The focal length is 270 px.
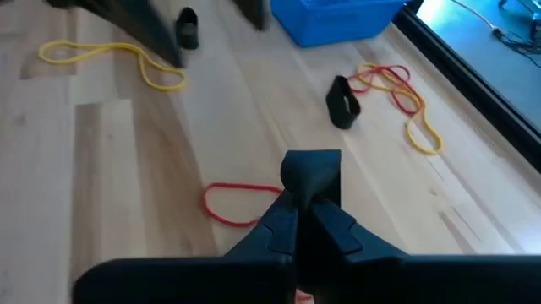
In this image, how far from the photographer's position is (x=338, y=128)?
10.46 inches

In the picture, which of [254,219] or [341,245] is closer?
[341,245]

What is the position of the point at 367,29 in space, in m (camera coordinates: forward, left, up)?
(0.345, -0.116, 0.155)

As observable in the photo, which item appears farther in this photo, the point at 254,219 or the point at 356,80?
the point at 356,80

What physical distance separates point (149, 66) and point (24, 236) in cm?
17.5

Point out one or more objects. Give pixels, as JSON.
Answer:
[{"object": "red band", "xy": [232, 205]}]

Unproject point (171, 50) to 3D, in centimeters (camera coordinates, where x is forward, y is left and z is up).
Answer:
(9.5, 3.6, 3.5)

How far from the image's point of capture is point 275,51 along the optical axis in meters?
0.321

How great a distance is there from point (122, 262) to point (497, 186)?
31.7 centimetres

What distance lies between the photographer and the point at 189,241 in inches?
7.30

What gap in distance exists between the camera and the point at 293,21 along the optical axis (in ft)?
1.050

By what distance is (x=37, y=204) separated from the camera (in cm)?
18.3

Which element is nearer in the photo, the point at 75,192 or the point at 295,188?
the point at 295,188

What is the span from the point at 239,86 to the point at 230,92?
0.013 meters

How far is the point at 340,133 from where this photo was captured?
262 mm

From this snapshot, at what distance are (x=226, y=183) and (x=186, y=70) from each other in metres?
0.137

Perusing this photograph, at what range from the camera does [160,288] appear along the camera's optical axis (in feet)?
0.113

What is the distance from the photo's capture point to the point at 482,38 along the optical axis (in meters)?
2.226
